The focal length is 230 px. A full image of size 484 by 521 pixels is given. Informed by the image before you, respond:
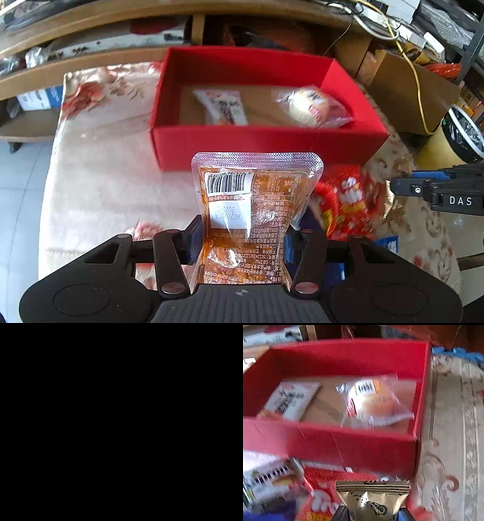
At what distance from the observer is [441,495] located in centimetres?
21.8

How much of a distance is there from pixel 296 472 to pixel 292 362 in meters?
0.227

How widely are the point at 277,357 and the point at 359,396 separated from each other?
0.216 metres

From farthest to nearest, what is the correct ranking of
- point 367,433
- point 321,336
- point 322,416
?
point 321,336, point 322,416, point 367,433

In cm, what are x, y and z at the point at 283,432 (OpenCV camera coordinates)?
(-8.5, 0.8, 23.5)

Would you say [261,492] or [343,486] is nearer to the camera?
[343,486]

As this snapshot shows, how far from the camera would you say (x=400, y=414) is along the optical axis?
0.853ft

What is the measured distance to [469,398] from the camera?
1.010ft

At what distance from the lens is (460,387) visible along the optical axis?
0.326m

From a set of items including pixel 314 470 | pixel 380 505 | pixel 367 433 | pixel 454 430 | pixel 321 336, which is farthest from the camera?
pixel 321 336

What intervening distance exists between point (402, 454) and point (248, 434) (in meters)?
0.188

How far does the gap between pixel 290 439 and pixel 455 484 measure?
0.185 m

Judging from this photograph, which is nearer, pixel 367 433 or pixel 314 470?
pixel 367 433

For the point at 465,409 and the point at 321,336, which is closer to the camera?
the point at 465,409

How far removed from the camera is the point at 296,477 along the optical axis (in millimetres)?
241

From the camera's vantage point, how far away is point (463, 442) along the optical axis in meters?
0.259

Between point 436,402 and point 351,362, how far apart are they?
0.149 meters

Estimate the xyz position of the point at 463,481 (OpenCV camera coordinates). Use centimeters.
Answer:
(10.8, 6.0, 22.4)

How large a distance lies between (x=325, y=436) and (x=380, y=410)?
77 millimetres

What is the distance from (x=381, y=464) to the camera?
0.228 m

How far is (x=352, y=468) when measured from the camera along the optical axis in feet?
0.826

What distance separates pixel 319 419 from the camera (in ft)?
1.045

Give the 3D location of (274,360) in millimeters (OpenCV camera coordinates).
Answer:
(-164, -120, 391)
